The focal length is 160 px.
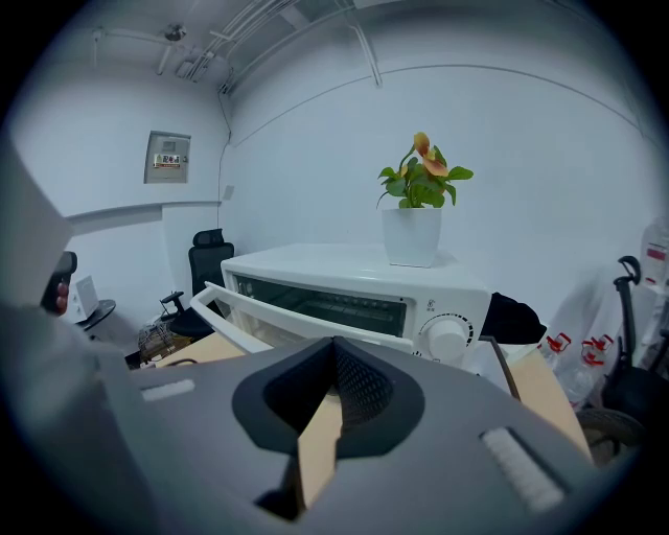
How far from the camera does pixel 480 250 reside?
0.669 m

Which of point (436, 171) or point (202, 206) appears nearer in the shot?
point (436, 171)

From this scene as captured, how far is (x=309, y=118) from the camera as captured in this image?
95.3cm

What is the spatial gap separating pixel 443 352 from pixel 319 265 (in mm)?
174

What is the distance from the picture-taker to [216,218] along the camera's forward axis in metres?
1.531

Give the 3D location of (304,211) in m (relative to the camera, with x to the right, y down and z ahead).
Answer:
(-0.228, -0.385, 1.143)

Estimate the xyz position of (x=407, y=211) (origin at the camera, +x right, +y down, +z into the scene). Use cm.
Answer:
(7.8, -5.6, 15.9)

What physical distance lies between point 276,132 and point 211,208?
1.084 metres

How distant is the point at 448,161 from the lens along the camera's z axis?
646 millimetres

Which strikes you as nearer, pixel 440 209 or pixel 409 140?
pixel 440 209

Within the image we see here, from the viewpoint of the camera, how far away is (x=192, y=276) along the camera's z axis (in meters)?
1.258

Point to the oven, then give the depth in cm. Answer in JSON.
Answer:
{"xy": [345, 275], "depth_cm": 16.9}

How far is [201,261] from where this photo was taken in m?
1.279

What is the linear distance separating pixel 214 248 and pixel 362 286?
166.4cm

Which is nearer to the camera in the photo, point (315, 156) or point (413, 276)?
point (413, 276)

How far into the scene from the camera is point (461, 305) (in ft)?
0.388

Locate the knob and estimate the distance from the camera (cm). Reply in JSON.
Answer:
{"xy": [446, 336], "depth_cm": 12.2}

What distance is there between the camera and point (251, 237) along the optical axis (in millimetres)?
1524

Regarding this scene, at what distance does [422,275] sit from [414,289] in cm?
2.3

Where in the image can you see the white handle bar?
[237,332]
